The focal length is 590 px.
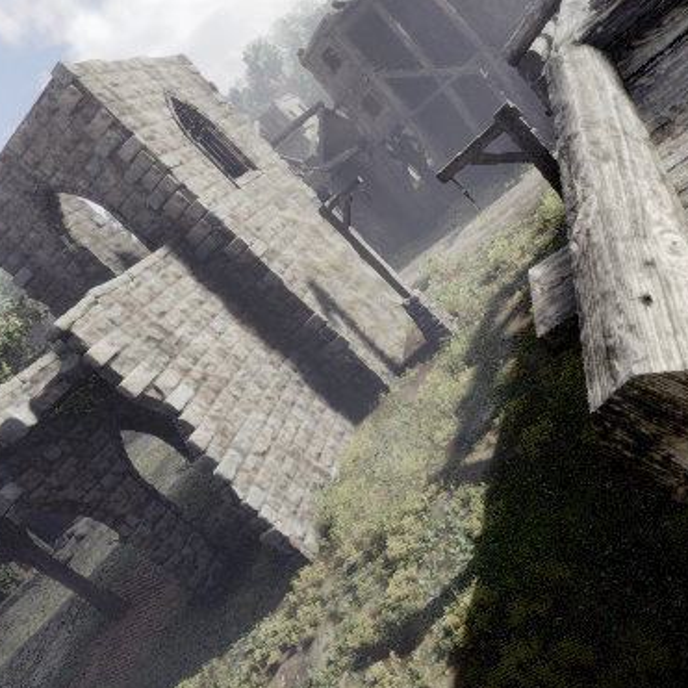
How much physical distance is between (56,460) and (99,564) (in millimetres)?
11872

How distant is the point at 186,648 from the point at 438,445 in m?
7.16

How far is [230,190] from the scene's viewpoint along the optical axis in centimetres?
1676

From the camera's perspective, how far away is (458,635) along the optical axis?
28.0 feet

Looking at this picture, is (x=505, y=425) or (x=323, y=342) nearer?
(x=505, y=425)

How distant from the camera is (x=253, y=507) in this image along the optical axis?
41.1 feet

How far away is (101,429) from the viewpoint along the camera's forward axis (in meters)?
15.2

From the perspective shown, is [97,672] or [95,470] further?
[97,672]

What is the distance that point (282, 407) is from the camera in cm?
1510

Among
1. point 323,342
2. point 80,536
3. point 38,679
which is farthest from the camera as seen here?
point 80,536

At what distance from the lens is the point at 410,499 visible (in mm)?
12116

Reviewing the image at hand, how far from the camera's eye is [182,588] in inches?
659

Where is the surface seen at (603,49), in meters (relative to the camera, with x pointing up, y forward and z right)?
(1.46, 2.71, 1.28)

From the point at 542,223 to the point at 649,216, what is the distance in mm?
18551

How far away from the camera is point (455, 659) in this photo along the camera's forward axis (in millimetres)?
8257

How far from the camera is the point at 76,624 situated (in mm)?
20719

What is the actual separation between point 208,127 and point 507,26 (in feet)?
55.2

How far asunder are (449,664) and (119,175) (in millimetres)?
13361

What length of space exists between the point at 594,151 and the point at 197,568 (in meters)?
14.6

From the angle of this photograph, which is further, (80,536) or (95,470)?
(80,536)

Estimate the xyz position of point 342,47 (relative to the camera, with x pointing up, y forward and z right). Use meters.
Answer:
(14.20, 27.76, 0.01)

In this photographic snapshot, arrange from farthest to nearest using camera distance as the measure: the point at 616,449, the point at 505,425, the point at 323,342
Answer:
the point at 323,342 > the point at 505,425 > the point at 616,449

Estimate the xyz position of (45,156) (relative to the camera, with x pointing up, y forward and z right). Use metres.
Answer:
(4.79, 15.82, -7.42)
